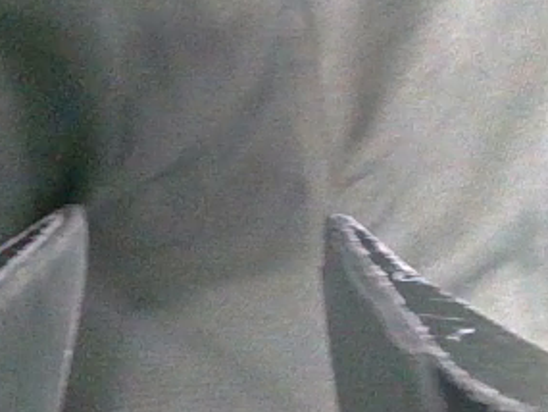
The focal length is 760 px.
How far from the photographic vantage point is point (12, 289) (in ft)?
0.340

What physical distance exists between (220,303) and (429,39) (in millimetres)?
80

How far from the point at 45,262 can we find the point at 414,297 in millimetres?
59

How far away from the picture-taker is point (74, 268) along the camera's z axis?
14.1 cm

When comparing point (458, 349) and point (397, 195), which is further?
point (397, 195)

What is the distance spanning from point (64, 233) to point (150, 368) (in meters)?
0.049

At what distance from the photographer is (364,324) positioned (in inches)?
4.30

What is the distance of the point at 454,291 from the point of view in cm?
21.4

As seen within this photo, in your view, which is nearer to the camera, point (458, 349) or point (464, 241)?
point (458, 349)

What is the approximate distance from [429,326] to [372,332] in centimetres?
1.3

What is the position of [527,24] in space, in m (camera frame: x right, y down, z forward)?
(0.067, -0.048, 0.199)

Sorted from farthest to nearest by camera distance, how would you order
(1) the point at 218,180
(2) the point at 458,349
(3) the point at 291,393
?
(3) the point at 291,393
(1) the point at 218,180
(2) the point at 458,349

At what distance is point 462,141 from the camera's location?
19.6 centimetres

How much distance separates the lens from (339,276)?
13.3cm

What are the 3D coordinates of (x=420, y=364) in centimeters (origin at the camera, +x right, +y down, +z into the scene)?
(1.5, 1.6, 8.0)

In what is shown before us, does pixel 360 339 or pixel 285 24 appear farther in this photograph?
pixel 285 24

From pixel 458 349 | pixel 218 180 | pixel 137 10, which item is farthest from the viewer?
pixel 218 180

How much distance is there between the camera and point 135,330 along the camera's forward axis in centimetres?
16.5

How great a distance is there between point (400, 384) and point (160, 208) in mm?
84

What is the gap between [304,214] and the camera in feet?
0.586

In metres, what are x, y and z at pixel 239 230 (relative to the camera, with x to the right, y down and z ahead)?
(-0.008, 0.005, 0.170)

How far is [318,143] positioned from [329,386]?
0.064 metres

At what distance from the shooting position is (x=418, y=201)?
0.196 m
